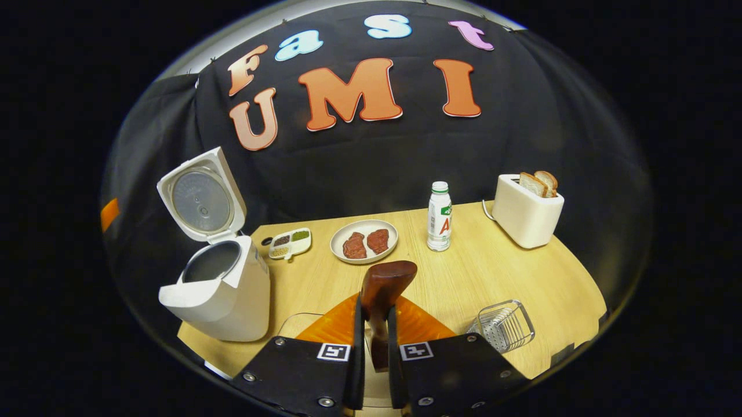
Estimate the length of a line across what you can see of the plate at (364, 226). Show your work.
True span ≈ 20.6 cm
Edges: (330, 248), (397, 235)
Span in pixels = √((397 − 330)² + (248 − 235)²) = 68 px
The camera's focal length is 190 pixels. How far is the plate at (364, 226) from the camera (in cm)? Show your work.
Distance = focal length × true span ÷ span in pixels = 190 × 20.6 ÷ 68 = 57.6 cm
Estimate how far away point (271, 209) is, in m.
0.78
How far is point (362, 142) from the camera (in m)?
0.63
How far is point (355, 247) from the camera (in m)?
0.53
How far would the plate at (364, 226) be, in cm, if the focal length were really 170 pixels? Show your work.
Distance = focal length × true span ÷ span in pixels = 170 × 20.6 ÷ 68 = 51.5 cm
